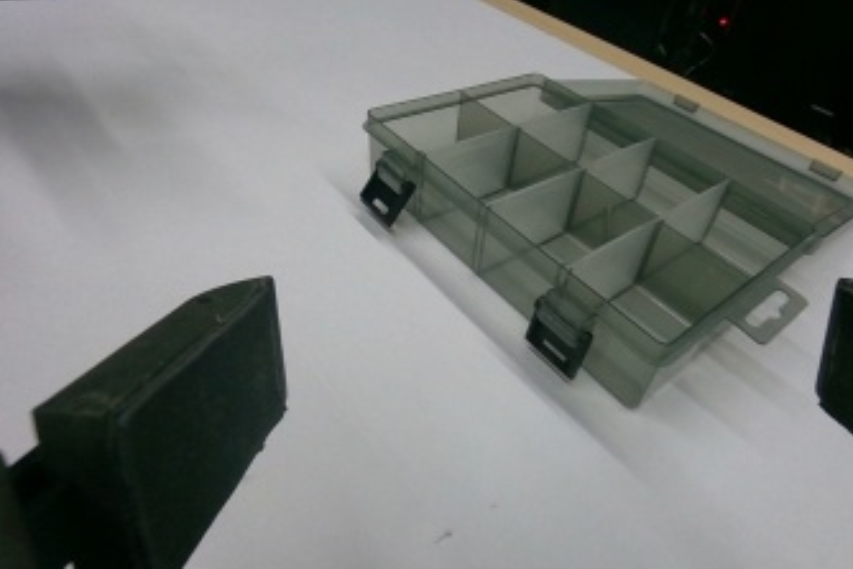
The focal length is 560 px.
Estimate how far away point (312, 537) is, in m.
0.168
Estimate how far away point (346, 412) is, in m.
0.201
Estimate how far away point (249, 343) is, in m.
0.078
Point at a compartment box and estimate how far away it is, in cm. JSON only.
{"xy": [621, 207], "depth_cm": 26.7}
